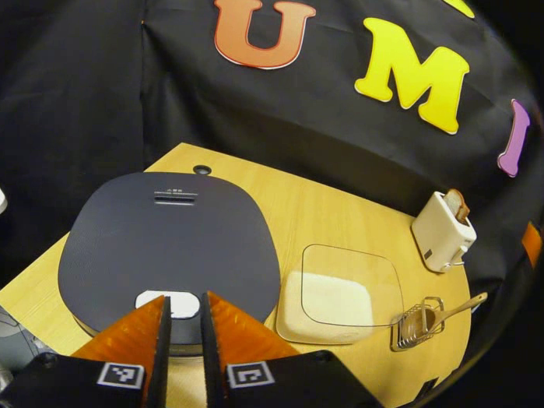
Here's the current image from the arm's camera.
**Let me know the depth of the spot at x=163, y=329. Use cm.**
Around 9.7 centimeters

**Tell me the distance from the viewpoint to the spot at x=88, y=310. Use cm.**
Around 12.3 centimeters

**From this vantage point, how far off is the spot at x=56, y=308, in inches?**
Around 8.2 inches

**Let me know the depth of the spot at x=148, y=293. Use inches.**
Around 6.0 inches

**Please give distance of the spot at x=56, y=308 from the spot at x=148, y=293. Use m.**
Around 0.215 meters

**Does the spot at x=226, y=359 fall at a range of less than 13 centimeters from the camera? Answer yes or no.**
Yes

